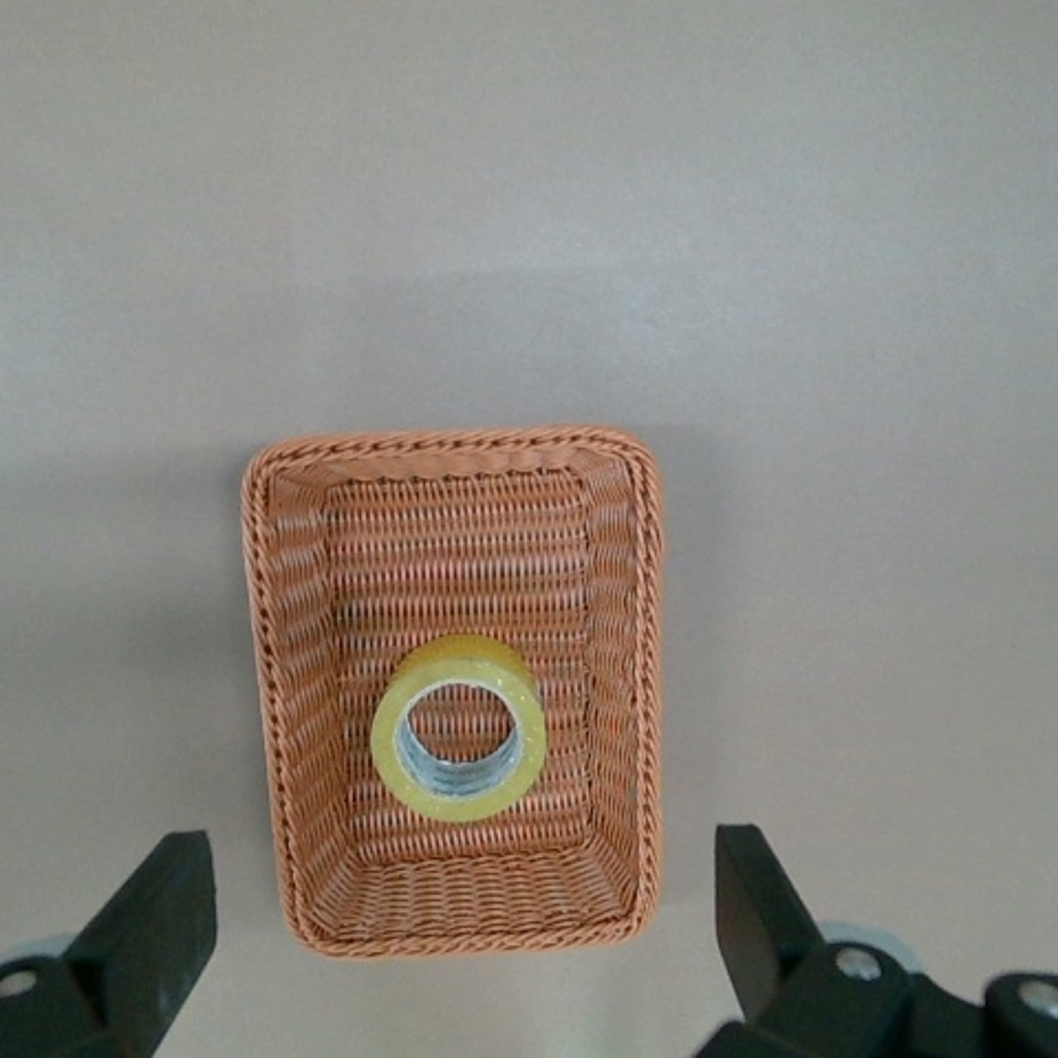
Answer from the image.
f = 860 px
If a robot planned a grasp for the basket seen at (391,541) assuming it was the size of the tape seen at (455,792), would it overestimate or underestimate the object's width?
Options: underestimate | overestimate
underestimate
Would the gripper need to open wider for the tape seen at (455,792) than for the basket seen at (391,541)?
Options: yes | no
no
